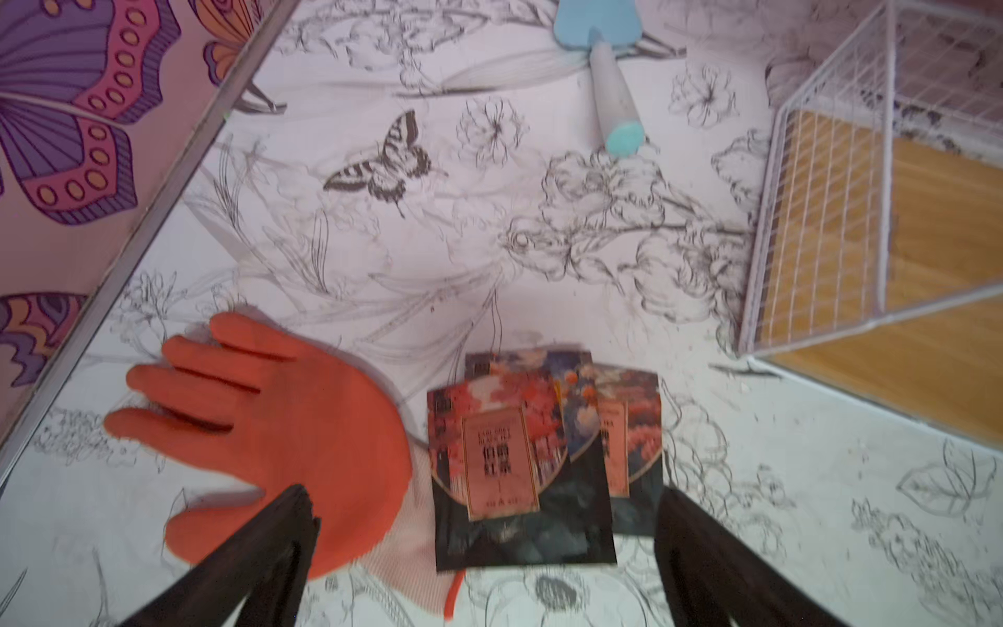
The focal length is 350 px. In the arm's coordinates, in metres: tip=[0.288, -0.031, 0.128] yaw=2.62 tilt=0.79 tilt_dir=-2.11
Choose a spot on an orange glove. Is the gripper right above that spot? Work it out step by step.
Orange glove: at (282, 424)
Spot straight below the gripper: (481, 468)
Offset right in the picture ~ -0.113 m
Offset up in the picture ~ 0.023 m
Picture right, in the arm's axes = (cos(yaw), sin(yaw)) = (cos(2.62), sin(2.62)) = (-0.867, 0.498)
Picture up, in the arm's axes = (-sin(yaw), cos(yaw)) = (-0.498, -0.867)
Move = offset right * picture right + offset up * picture up = -0.113 * (-0.867, 0.498) + 0.023 * (-0.498, -0.867) = (0.087, -0.076) m
Target = tip + move = (0.288, -0.031) + (0.087, -0.076) = (0.375, -0.107) m
Distance to move = sqrt(0.087**2 + (-0.076)**2) = 0.116 m
Lined up (within 0.02 m)? 0.116 >= 0.02, so no
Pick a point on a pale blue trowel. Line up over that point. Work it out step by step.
Pale blue trowel: at (607, 92)
Spot straight below the gripper: (481, 468)
Offset right in the picture ~ 0.091 m
Offset up in the picture ~ 0.235 m
Picture right, in the arm's axes = (cos(yaw), sin(yaw)) = (cos(2.62), sin(2.62)) = (-0.867, 0.498)
Picture up, in the arm's axes = (-sin(yaw), cos(yaw)) = (-0.498, -0.867)
Move = offset right * picture right + offset up * picture up = 0.091 * (-0.867, 0.498) + 0.235 * (-0.498, -0.867) = (-0.196, -0.158) m
Target = tip + move = (0.288, -0.031) + (-0.196, -0.158) = (0.092, -0.189) m
Distance to move = sqrt((-0.196)**2 + (-0.158)**2) = 0.252 m
Lined up to begin with (within 0.02 m)? 0.252 >= 0.02, so no
